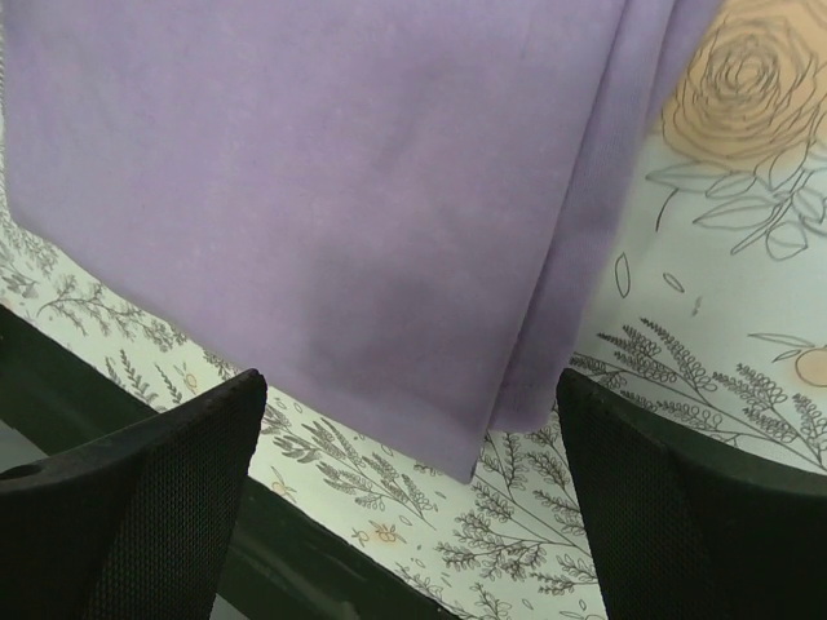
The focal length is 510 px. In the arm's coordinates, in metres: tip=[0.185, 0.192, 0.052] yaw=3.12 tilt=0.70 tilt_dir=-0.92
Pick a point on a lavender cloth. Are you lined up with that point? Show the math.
Lavender cloth: at (363, 194)
Where the gripper would land if it went straight down: (433, 361)
Error right in the image ≈ -0.023 m
Error up in the image ≈ 0.051 m
Image right, in the arm's axes = (cos(yaw), sin(yaw)) = (cos(3.12), sin(3.12)) = (-1.000, 0.022)
Image up, in the arm's axes = (-sin(yaw), cos(yaw)) = (-0.022, -1.000)
Move = error right * image right + error up * image up = -0.023 * (-1.000, 0.022) + 0.051 * (-0.022, -1.000) = (0.022, -0.052) m
Target = tip + move = (0.185, 0.192) + (0.022, -0.052) = (0.207, 0.140) m
Distance to move = sqrt(0.022^2 + (-0.052)^2) = 0.056 m
Lined up (within 0.02 m)? 0.056 >= 0.02, so no
